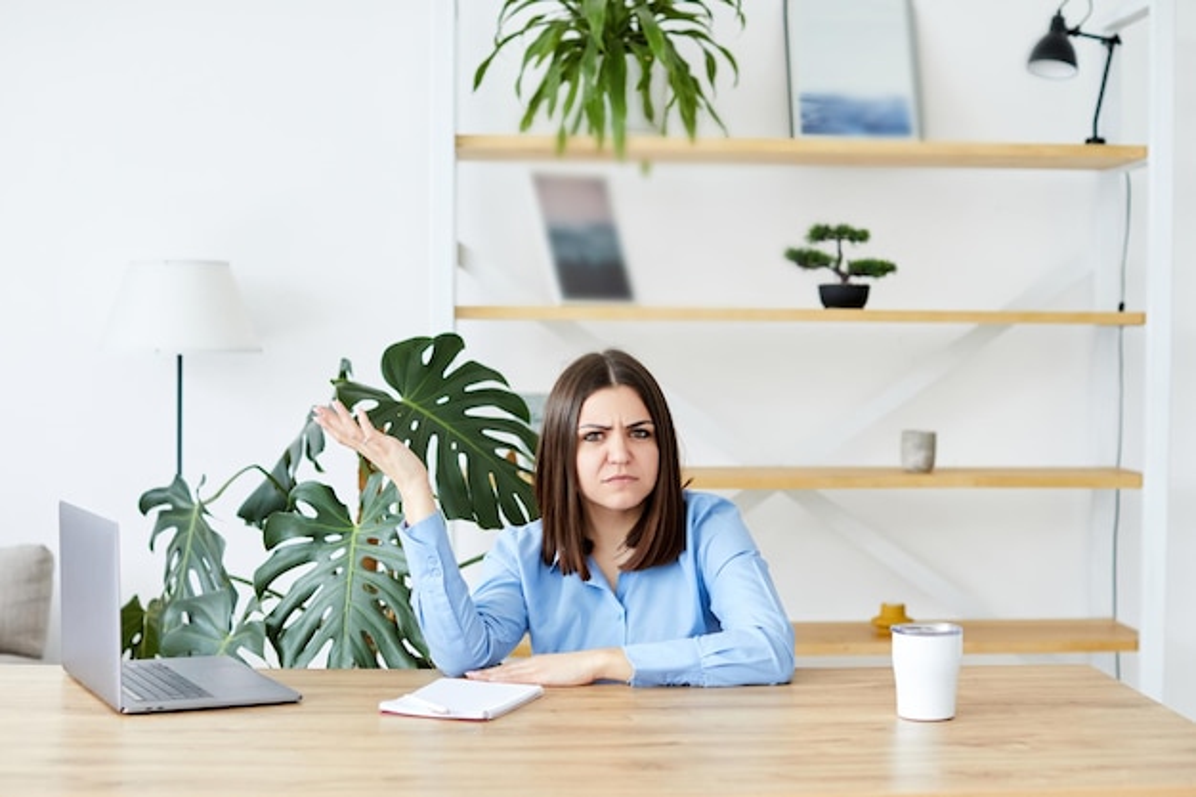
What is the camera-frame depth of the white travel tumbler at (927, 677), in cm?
177.1
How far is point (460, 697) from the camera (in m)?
1.837
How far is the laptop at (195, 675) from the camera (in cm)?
187.3
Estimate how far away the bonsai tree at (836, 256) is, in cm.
369.8
